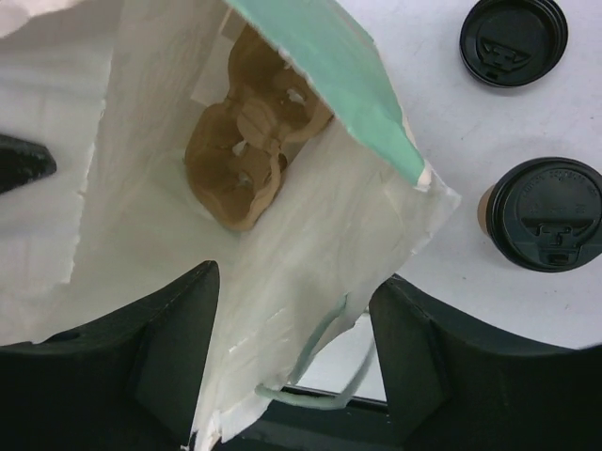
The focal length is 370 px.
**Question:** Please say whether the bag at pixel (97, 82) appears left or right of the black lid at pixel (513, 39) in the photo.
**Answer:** Left.

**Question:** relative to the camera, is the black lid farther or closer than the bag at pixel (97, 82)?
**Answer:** Farther.

